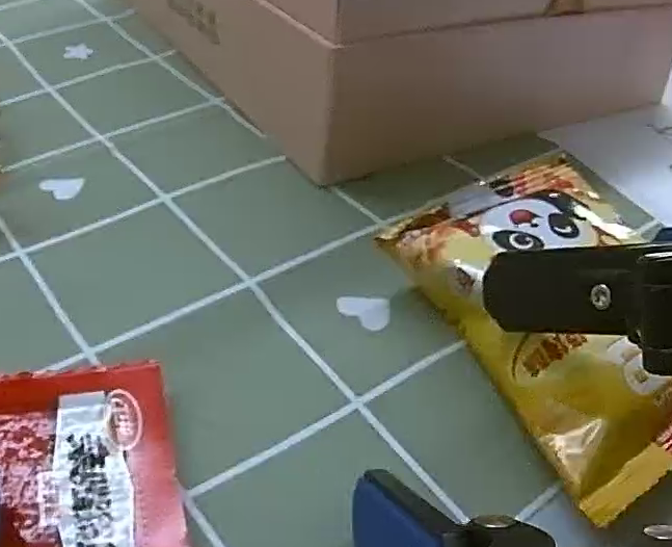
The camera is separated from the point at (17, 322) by 19.7 cm.
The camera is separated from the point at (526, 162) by 28.7 cm.
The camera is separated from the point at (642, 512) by 17.8 cm.
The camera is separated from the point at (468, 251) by 20.7 cm.
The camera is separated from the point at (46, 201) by 23.8 cm.
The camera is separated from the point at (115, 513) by 14.7 cm.
